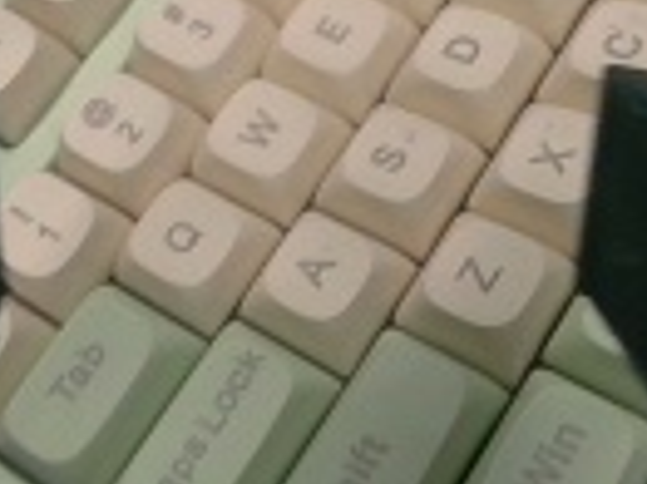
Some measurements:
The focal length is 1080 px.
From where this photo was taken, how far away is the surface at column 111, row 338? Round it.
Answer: Depth: 14 centimetres.
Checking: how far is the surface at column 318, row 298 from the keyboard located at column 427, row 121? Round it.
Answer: The distance is about 3 centimetres.
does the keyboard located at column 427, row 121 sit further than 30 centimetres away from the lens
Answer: No
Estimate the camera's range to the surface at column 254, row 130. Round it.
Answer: The depth is 15 centimetres.
